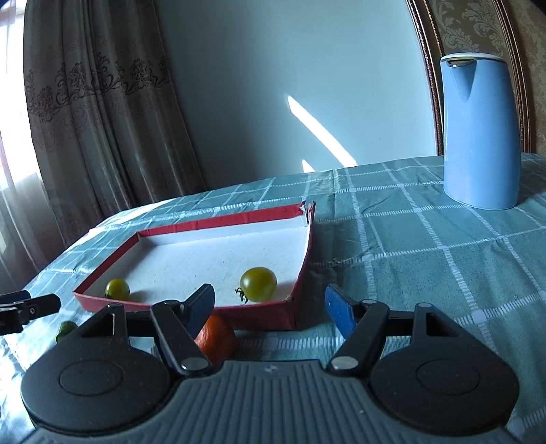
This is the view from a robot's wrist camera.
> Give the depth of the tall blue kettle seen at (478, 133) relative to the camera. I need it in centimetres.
Approx. 24.8 cm.
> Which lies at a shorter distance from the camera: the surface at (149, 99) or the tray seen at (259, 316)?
The tray seen at (259, 316).
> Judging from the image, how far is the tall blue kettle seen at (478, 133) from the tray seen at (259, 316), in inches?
Approx. 14.3 in.
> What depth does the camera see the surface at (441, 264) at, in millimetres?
Approx. 217 mm.
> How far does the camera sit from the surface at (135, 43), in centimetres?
Approx. 93.4 cm.
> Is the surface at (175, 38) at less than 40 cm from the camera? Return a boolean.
False
